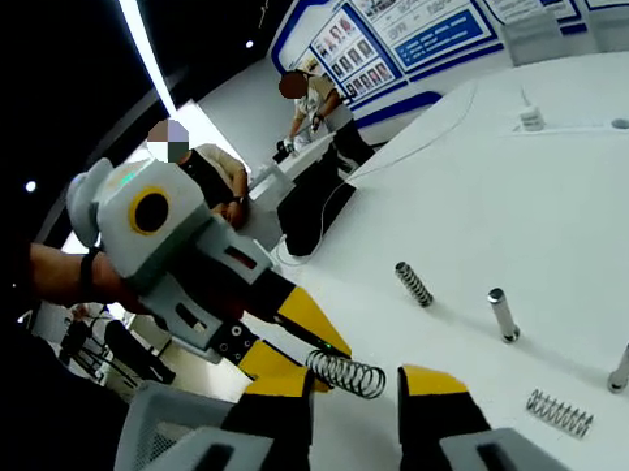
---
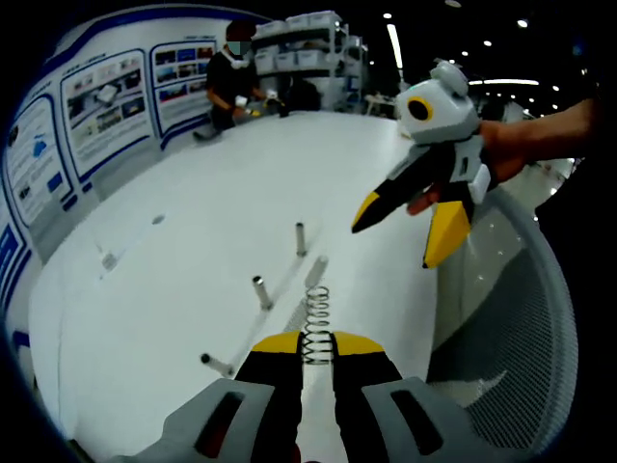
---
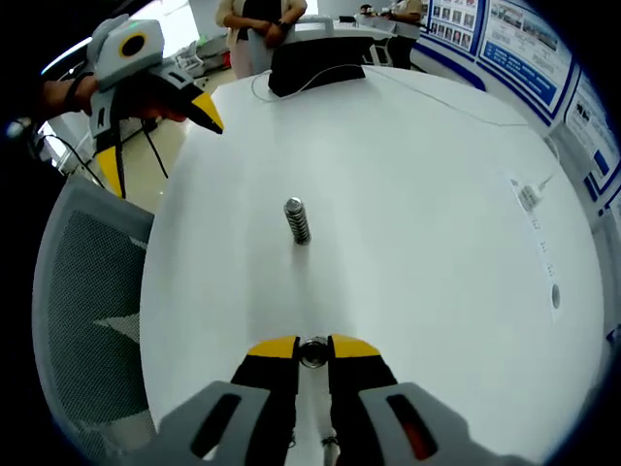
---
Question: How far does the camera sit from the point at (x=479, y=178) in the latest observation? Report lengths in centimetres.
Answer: Approx. 22.4 centimetres.

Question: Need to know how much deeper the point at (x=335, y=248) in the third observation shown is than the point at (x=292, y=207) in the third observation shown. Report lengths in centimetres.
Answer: Approx. 4.7 centimetres.

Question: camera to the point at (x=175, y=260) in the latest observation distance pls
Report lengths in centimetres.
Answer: Approx. 19.8 centimetres.

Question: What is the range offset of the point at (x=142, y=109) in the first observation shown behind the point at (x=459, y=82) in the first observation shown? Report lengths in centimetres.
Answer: Approx. 109.8 centimetres.

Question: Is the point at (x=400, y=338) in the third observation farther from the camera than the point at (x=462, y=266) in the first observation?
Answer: No.

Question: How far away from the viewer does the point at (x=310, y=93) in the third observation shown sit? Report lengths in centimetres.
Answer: Approx. 33.5 centimetres.

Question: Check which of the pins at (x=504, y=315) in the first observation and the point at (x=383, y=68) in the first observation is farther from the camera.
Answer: The point at (x=383, y=68) in the first observation.

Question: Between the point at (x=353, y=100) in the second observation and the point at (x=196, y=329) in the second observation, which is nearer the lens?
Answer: The point at (x=196, y=329) in the second observation.

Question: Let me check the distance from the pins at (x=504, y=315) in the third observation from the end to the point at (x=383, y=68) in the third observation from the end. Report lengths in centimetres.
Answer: Approx. 317.8 centimetres.

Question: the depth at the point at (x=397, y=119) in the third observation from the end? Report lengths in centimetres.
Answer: Approx. 310.3 centimetres.

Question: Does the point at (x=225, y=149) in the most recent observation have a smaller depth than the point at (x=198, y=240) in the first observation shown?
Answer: No.

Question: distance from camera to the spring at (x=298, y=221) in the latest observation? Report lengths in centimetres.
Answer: Approx. 15.9 centimetres.

